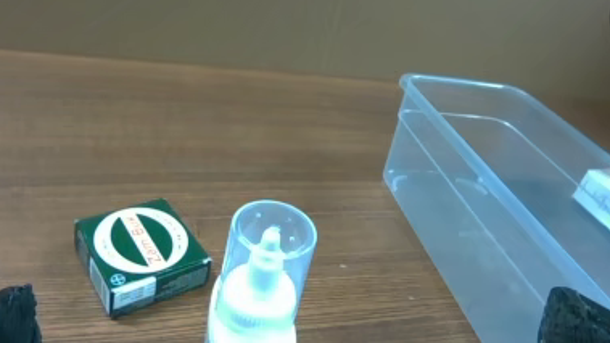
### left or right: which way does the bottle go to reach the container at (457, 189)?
right

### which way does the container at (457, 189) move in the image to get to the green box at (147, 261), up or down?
down

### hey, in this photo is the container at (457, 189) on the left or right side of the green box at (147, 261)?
right

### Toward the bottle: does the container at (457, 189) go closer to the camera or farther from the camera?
closer

